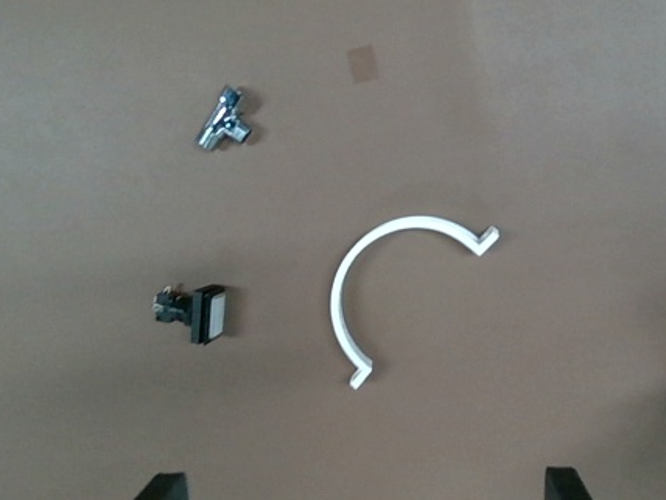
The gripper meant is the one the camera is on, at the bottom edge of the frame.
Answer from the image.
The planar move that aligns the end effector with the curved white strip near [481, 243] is 7.6 cm right and 3.8 cm up.
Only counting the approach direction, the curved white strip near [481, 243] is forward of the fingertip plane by 38.8 cm.
